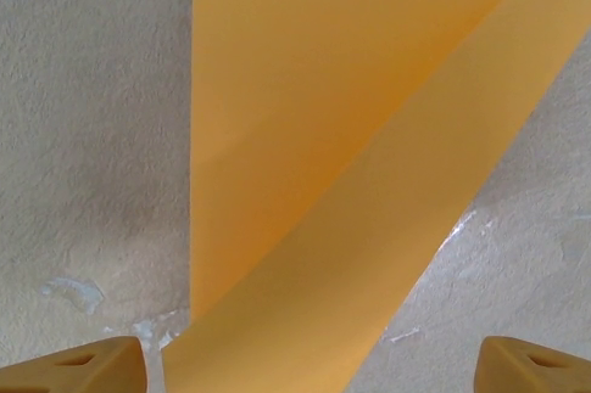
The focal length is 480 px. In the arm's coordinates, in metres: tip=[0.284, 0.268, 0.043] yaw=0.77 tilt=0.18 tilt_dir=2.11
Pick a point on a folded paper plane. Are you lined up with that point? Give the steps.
Folded paper plane: pixel (323, 214)
Going straight down, the gripper lands at: (307, 282)
Offset right in the picture ≈ 0.002 m
Offset up in the picture ≈ 0.028 m
Picture right, in the arm's axes = (cos(yaw), sin(yaw)) = (cos(0.77), sin(0.77)) = (0.718, 0.696)
Picture up, in the arm's axes = (-sin(yaw), cos(yaw)) = (-0.696, 0.718)
Move = offset right · picture right + offset up · picture up = 0.002 · (0.718, 0.696) + 0.028 · (-0.696, 0.718) = (-0.018, 0.021) m
Target = tip + move = (0.284, 0.268) + (-0.018, 0.021) = (0.266, 0.289) m
Length of the move = √((-0.018)² + 0.021²) = 0.028 m
Lined up (within 0.02 m)? 0.028 ≥ 0.02, so no
